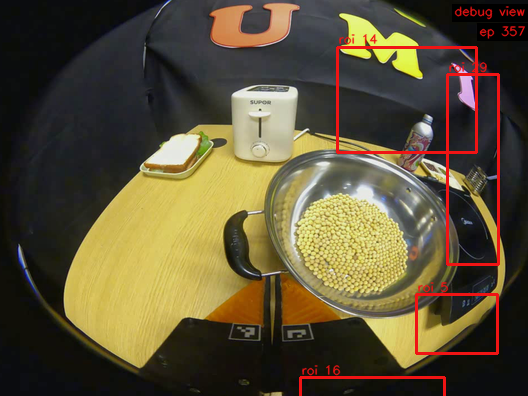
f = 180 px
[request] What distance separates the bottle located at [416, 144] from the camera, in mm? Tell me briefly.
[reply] The bottle located at [416, 144] sits 304 mm from the camera.
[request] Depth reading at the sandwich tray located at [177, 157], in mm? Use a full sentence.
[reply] Measured from the camera, the sandwich tray located at [177, 157] is 318 mm away.
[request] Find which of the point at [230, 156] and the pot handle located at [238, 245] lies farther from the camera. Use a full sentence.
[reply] In terms of distance to the camera, between the point at [230, 156] and the pot handle located at [238, 245] the larger belongs to the point at [230, 156].
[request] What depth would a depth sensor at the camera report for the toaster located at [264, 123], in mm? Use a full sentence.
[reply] Seen from the camera, the toaster located at [264, 123] lies at a depth of 288 mm.
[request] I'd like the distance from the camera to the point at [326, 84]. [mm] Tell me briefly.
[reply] The point at [326, 84] is at a depth of 455 mm.
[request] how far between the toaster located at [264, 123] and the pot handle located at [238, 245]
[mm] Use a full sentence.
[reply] Between the toaster located at [264, 123] and the pot handle located at [238, 245], the distance is 240 mm.
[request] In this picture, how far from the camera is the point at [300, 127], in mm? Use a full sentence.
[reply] The camera is separated from the point at [300, 127] by 584 mm.
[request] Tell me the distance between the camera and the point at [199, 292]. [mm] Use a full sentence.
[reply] The point at [199, 292] appears at a camera distance of 168 mm.
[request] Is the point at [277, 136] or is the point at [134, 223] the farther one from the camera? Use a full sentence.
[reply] For the point at [277, 136] versus the point at [134, 223], the deeper object is the point at [277, 136].
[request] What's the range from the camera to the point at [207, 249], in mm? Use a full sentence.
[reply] The camera is separated from the point at [207, 249] by 213 mm.
